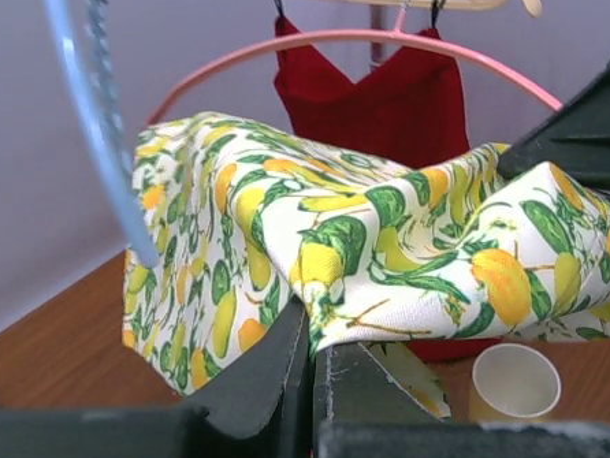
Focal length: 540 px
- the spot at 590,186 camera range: 28.3 cm
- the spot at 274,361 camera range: 9.5 cm
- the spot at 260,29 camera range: 91.2 cm
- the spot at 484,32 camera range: 67.8 cm
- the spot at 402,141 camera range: 58.6 cm
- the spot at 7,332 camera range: 74.1 cm
